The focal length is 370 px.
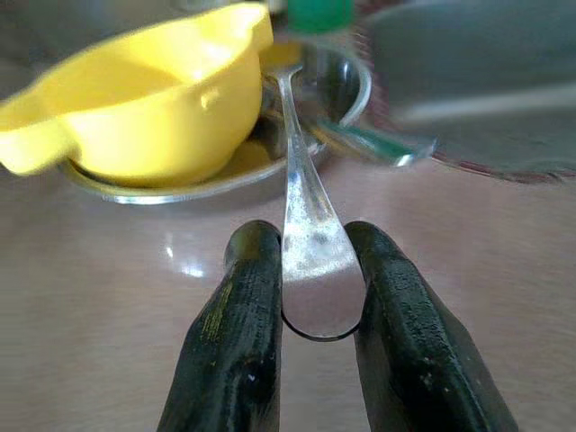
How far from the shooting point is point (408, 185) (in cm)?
16.3

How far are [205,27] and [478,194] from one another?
15.8cm

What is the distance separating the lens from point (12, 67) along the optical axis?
9.12 inches

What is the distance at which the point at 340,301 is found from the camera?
0.074 meters

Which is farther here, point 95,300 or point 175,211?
point 175,211

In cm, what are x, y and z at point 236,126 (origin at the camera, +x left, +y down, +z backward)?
(2.4, -3.8, -15.9)

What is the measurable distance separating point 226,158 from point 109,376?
0.099 m

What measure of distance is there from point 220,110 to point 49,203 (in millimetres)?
122

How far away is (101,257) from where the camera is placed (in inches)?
6.43

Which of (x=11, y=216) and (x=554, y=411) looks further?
(x=11, y=216)

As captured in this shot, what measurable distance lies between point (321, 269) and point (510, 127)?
0.451 m

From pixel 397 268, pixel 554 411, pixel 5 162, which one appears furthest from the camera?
pixel 5 162

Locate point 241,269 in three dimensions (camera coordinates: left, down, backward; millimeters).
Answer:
(10, 11, -74)

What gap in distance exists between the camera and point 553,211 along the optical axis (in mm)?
140

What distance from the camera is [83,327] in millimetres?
139

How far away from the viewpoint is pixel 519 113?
0.441 metres

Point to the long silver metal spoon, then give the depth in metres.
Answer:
(301, 225), 0.090 metres

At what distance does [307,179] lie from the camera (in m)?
0.102
